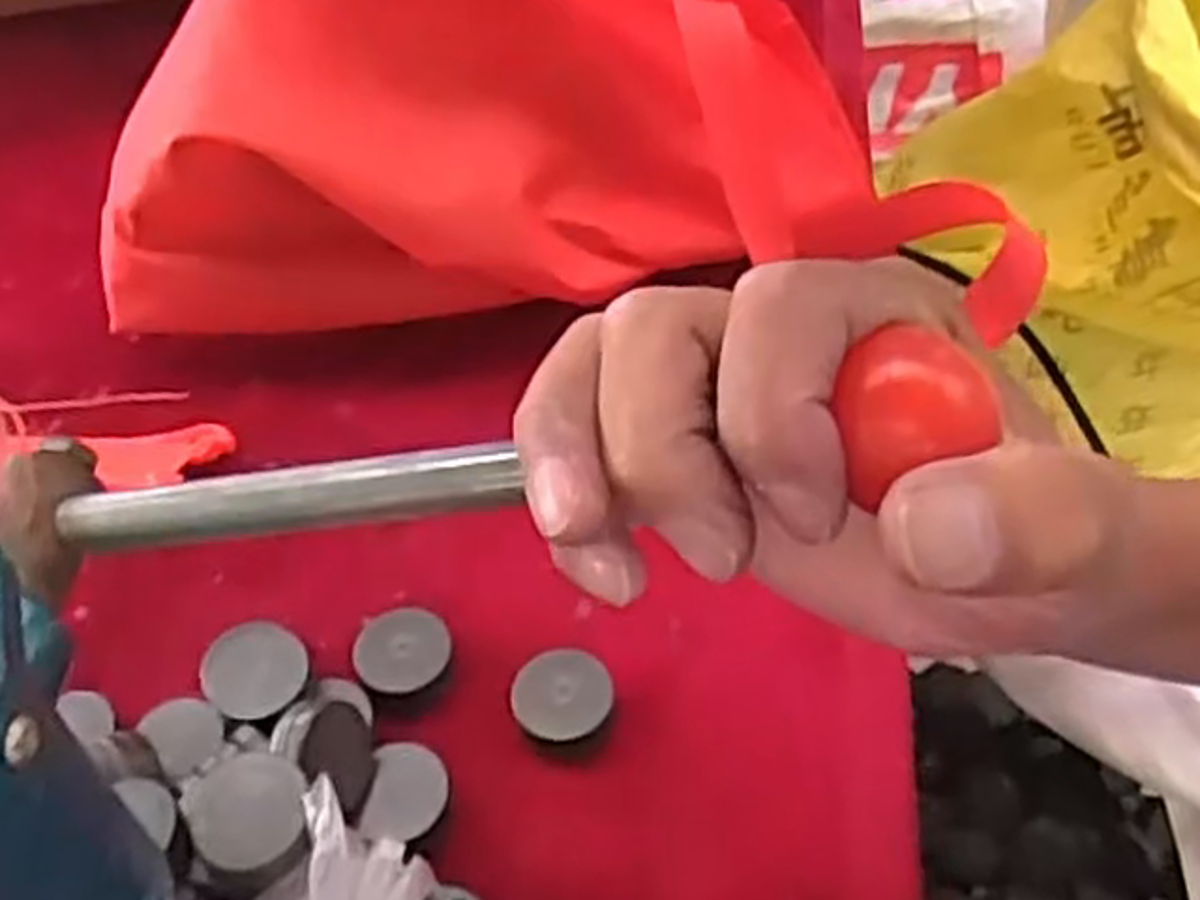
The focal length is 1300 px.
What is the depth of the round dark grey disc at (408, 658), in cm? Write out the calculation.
Endpoints: (351, 652), (453, 652)
Actual size ≈ 3.5 cm
Apparent size = 453 - 351 = 102 px
Depth = focal length × actual size / apparent size = 1300 × 3.5 / 102 = 44.6 cm
